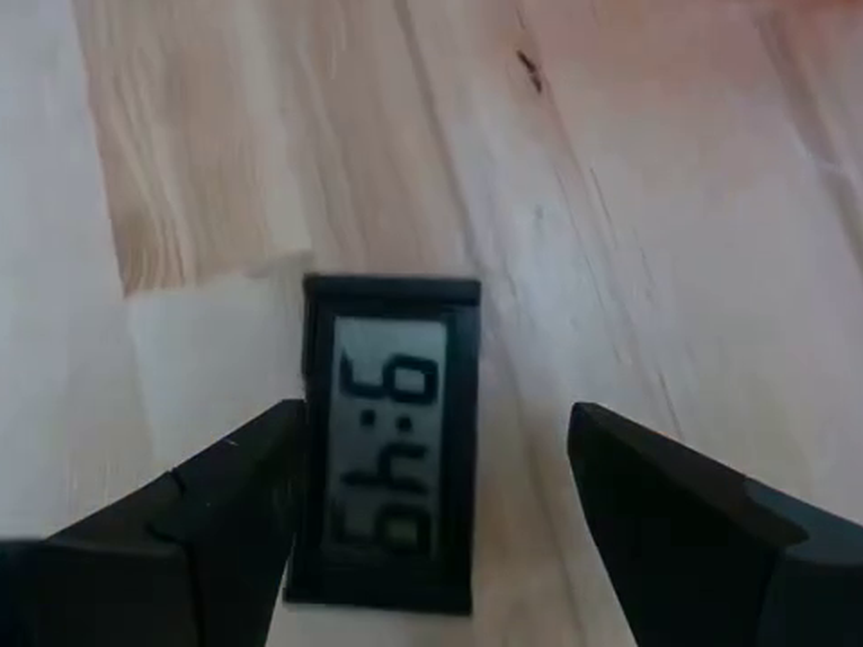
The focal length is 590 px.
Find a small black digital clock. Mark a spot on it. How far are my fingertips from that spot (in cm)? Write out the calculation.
Where the fingertips would meet: pixel (440, 428), depth ≈ 10.9 cm
Small black digital clock: pixel (391, 437), depth ≈ 10.9 cm
Ahead = object depth − fingertip depth = 10.9 − 10.9 = 0.0 cm
Right of the fingertips ≈ -0.9 cm
Down from the fingertips ≈ 0.2 cm
Straight-line distance = √(ahead² + right² + down²) = √(0.0² + (-0.9)² + 0.2²) = 0.9 cm
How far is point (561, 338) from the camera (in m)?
0.125
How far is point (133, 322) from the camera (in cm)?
13.0
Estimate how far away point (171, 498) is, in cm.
6.8
